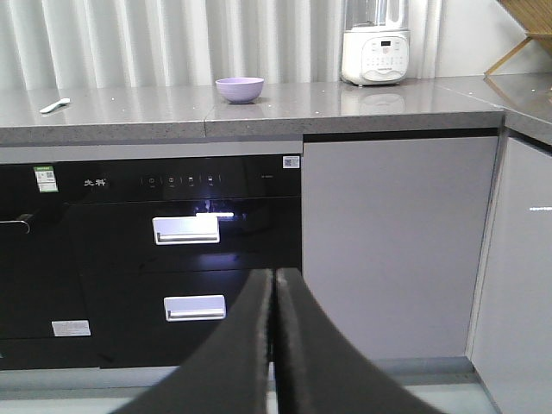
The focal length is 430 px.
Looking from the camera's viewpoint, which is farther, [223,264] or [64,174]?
[223,264]

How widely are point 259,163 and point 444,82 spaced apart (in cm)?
75.3

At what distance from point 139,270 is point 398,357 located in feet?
2.54

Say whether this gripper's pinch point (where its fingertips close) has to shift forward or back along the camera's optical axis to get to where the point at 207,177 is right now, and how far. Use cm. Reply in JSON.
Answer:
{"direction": "forward", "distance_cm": 91.1}

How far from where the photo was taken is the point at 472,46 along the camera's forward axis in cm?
152.1

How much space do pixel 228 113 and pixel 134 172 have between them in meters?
0.26

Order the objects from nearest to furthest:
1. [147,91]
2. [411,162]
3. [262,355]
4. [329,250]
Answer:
[262,355]
[411,162]
[329,250]
[147,91]

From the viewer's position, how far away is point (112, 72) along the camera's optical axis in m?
1.57

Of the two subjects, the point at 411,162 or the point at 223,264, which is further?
the point at 223,264

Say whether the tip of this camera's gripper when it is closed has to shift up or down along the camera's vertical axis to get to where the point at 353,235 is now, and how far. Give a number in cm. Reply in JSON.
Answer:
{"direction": "down", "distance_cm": 7.6}

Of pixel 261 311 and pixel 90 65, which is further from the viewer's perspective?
pixel 90 65

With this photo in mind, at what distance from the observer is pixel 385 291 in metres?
1.16

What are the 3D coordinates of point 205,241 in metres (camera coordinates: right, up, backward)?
(-0.179, -0.124, -1.097)

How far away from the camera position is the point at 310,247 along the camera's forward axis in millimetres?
1103

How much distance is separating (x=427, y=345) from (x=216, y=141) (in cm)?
82.9

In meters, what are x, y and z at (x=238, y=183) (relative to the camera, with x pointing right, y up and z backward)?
(-0.090, 0.025, -1.038)

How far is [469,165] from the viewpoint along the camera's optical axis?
3.355 feet

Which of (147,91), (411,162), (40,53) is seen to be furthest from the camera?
(40,53)

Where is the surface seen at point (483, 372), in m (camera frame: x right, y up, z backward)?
(0.549, -0.473, -1.142)

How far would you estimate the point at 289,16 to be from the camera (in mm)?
1503

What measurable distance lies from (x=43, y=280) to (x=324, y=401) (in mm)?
1247

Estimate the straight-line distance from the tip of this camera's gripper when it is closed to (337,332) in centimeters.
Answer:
3.7

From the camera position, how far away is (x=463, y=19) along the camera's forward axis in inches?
58.43

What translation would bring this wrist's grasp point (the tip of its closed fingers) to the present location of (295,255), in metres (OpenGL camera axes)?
(0.051, -0.132, -0.995)

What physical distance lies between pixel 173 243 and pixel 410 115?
65.4 centimetres

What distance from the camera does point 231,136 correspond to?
98.3cm

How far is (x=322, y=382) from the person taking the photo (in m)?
0.07
